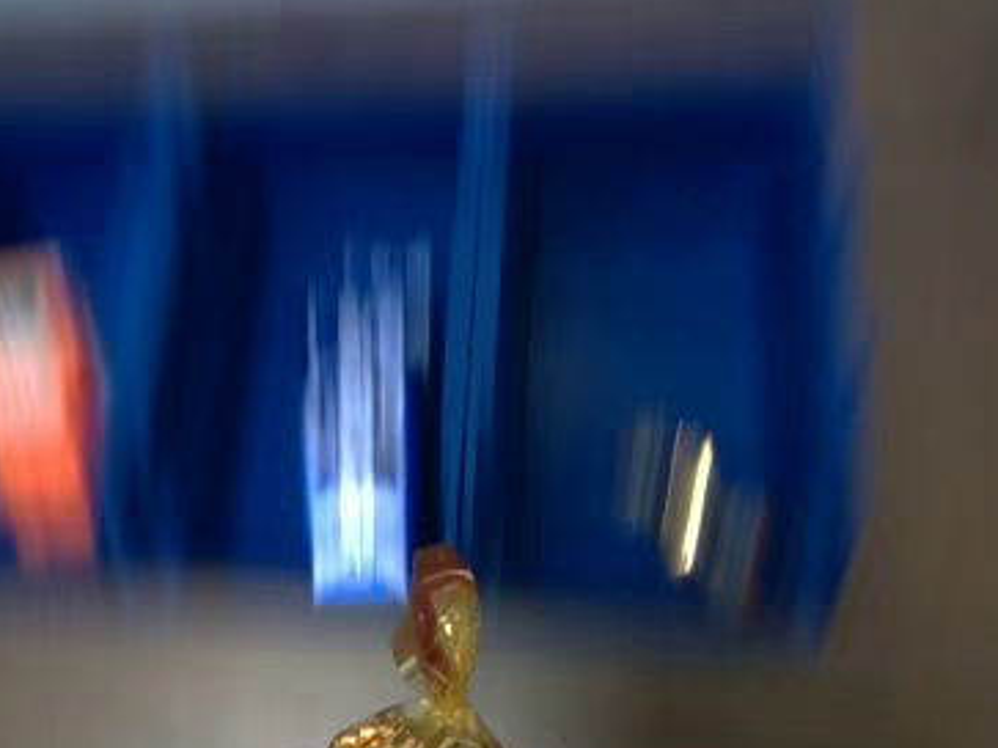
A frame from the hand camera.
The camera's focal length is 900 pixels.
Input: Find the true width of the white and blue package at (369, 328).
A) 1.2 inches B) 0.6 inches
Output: A
